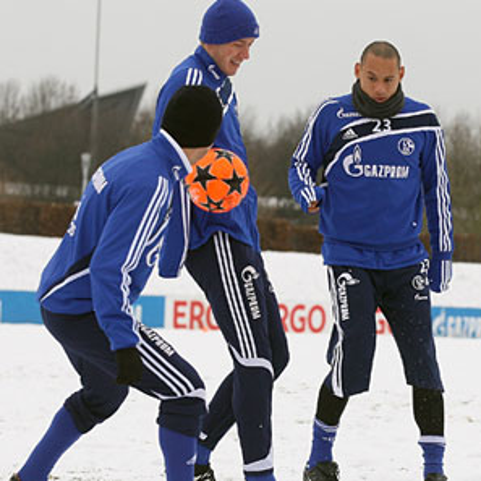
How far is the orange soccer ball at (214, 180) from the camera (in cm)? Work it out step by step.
Endpoints: (217, 147), (217, 213)
Physical span ≈ 28.6 cm
Apparent span = 213 - 147 = 66 px
Focal length ≈ 1990 px
Depth = focal length · physical span / apparent span = 1990 · 28.6 / 66 = 862.3 cm
